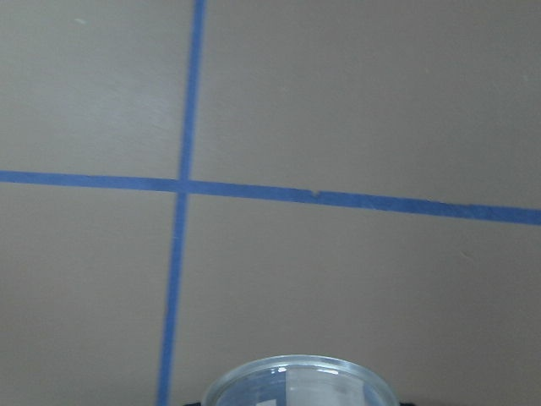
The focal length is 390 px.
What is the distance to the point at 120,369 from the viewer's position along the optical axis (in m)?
0.31

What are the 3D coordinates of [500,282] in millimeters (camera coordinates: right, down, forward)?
(147, 50, 250)

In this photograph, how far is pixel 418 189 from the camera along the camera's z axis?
0.876 feet

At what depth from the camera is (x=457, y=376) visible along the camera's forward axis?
0.25 meters

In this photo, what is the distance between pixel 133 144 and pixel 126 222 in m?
0.06

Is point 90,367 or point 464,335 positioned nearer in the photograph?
point 464,335

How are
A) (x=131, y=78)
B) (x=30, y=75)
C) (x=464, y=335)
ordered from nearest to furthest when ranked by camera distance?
(x=464, y=335)
(x=131, y=78)
(x=30, y=75)

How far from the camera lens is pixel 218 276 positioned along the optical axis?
0.962 feet

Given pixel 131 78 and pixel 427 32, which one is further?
pixel 131 78

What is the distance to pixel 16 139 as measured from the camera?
346 mm

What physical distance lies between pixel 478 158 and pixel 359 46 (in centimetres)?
11.4

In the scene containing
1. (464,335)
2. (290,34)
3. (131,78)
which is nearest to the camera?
(464,335)

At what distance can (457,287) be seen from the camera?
25.6 centimetres

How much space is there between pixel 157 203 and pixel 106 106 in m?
0.10

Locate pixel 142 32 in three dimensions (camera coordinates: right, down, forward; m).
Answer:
(-0.106, -0.143, 0.326)

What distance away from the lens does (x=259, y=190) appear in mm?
292

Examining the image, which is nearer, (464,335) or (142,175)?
(464,335)

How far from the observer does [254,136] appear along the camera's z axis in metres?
0.30

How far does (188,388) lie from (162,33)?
280mm

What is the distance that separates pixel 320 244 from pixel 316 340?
6.6 centimetres

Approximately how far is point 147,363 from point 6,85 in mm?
277

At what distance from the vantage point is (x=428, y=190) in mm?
266

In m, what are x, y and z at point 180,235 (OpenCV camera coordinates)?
(-0.070, 0.024, 0.303)
